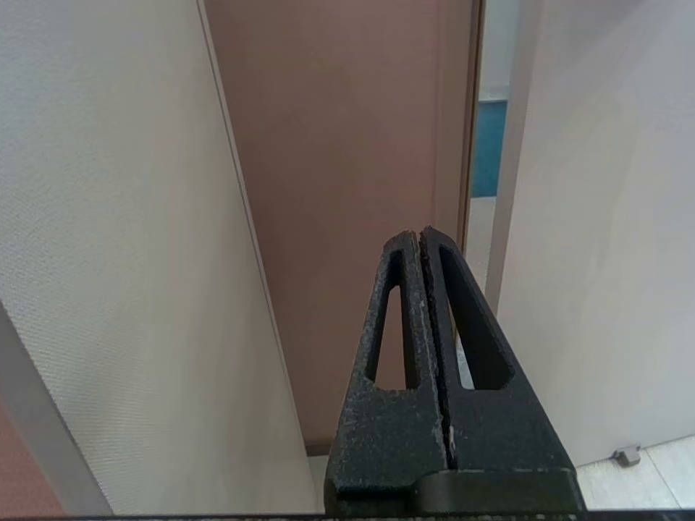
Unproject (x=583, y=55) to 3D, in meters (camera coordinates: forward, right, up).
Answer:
(0.496, 0.256, 0.222)

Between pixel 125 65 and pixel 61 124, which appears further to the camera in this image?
pixel 125 65

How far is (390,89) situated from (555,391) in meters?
0.564

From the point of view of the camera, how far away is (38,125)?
199 millimetres

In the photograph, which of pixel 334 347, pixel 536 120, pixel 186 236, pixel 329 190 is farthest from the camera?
pixel 334 347

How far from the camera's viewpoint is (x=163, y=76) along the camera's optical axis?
1.132 ft

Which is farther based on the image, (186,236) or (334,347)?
(334,347)

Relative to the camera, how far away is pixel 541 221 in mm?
600

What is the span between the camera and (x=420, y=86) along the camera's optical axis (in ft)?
2.056

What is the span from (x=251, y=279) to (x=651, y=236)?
546 mm

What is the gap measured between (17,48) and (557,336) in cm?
72.4

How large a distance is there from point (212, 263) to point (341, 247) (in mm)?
347

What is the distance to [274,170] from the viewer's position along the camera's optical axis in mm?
673

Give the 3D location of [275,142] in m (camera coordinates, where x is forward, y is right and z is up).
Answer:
(0.653, -0.097, 0.160)

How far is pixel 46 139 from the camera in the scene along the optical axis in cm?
20.4

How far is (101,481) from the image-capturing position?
21.8 centimetres

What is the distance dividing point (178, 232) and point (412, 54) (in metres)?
0.413

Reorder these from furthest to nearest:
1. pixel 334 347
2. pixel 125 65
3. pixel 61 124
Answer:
1. pixel 334 347
2. pixel 125 65
3. pixel 61 124

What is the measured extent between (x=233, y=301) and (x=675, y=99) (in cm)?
54.7

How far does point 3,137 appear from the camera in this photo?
0.586 feet

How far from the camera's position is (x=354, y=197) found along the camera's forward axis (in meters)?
0.704

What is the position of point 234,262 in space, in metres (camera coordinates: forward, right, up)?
(0.498, -0.116, -0.002)

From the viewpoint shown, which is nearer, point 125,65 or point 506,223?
point 125,65
